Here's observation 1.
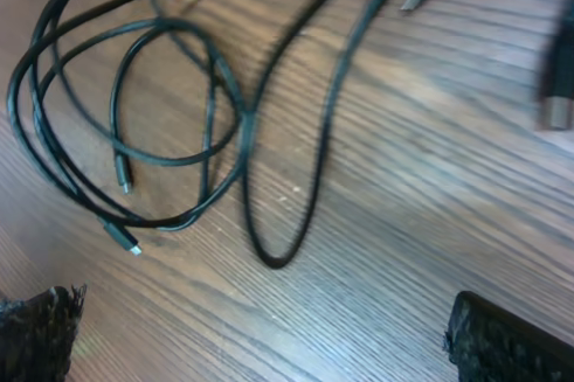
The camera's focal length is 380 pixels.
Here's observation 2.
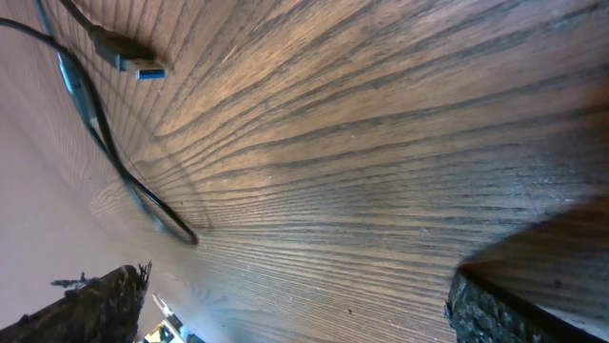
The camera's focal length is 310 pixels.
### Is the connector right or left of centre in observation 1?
left

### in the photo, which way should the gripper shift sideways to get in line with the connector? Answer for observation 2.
left

